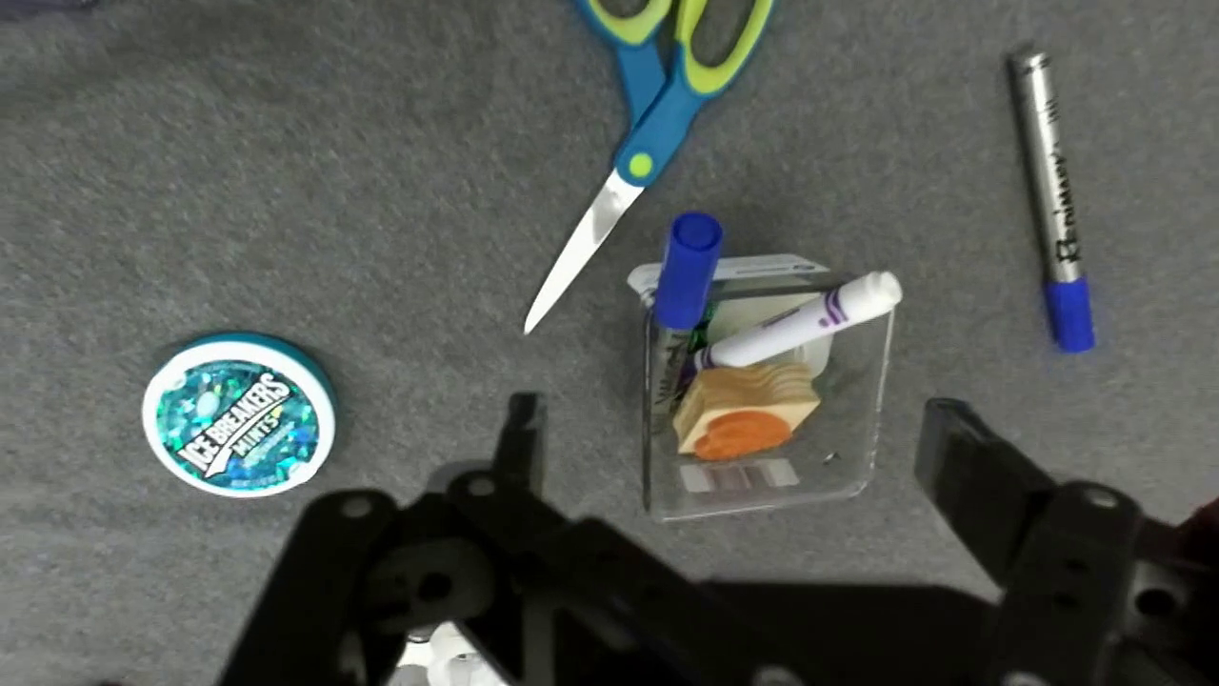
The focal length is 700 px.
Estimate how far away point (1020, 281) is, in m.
0.38
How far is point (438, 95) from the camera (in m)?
0.29
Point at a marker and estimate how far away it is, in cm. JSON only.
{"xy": [1069, 303], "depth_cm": 37.1}
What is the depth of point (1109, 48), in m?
0.34
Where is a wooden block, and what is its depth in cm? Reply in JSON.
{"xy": [747, 403], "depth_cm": 28.6}
